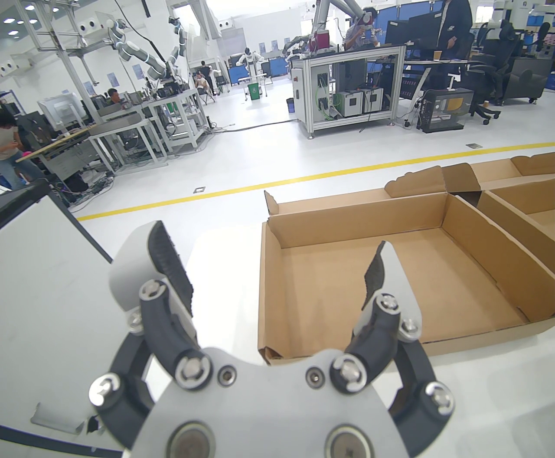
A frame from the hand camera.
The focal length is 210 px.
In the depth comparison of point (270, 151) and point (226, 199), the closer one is point (226, 199).
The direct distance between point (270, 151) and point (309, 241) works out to 2.68 m.
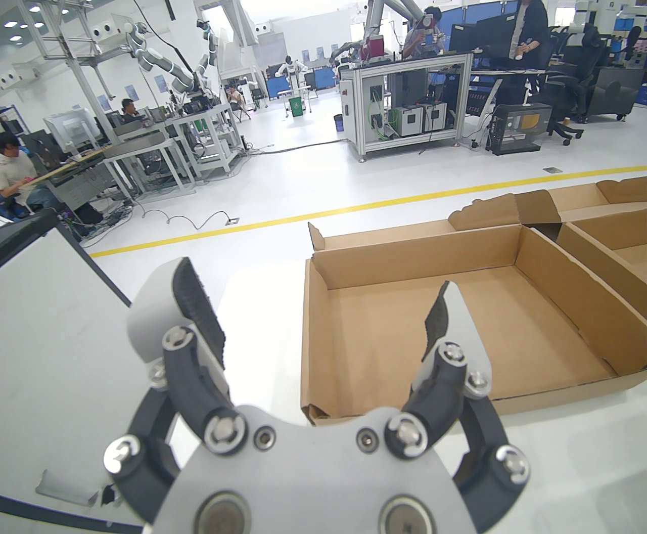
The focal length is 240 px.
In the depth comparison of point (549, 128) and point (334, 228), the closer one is point (334, 228).
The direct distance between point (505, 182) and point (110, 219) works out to 4.45 m.
